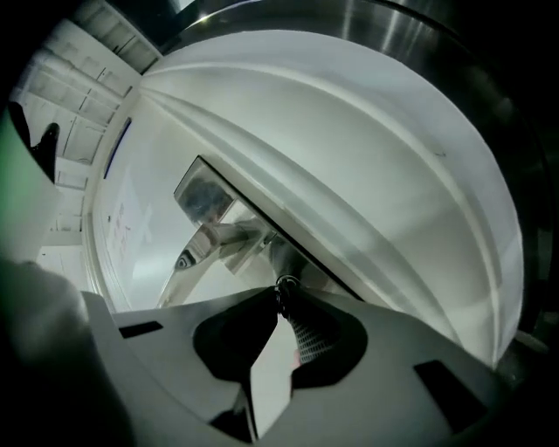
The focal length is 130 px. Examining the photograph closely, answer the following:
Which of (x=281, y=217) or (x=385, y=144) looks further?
(x=281, y=217)

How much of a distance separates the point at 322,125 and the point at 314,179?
0.141 ft

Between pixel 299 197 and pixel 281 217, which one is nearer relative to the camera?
pixel 299 197

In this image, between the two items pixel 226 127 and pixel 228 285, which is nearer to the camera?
pixel 226 127

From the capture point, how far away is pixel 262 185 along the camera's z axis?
0.106 m

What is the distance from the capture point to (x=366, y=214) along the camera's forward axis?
8.3cm

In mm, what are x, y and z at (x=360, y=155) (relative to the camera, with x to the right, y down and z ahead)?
(55, -46, 78)

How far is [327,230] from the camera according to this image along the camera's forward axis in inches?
3.69

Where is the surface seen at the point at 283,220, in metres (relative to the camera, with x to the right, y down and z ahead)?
(0.002, -0.002, 0.128)

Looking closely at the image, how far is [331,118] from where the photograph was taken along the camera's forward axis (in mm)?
82

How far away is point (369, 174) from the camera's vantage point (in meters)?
0.078

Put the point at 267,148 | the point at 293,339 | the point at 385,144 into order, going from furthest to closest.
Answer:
1. the point at 293,339
2. the point at 267,148
3. the point at 385,144

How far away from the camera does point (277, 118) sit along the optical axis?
95 mm

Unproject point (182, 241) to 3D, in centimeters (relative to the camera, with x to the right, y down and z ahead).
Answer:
(-13.6, 2.7, 15.7)

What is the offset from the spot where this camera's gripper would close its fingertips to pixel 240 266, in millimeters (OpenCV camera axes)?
(-36, -6, 25)

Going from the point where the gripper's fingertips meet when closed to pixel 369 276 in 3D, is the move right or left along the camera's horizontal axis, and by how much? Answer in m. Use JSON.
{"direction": "right", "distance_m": 0.074}

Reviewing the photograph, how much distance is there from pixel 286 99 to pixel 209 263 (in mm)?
146

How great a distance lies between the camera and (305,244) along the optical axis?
122mm

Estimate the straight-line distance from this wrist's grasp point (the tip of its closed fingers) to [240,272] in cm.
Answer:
4.4

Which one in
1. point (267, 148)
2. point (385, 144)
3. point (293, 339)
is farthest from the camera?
point (293, 339)

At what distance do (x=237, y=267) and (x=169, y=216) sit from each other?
0.451 ft

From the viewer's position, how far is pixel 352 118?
78mm

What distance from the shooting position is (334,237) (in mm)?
93

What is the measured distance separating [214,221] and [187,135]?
6.26 inches

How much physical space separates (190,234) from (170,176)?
105 mm

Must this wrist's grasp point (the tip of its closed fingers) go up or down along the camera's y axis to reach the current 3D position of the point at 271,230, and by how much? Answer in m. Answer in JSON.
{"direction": "up", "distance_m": 0.045}

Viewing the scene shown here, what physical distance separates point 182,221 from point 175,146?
0.132m
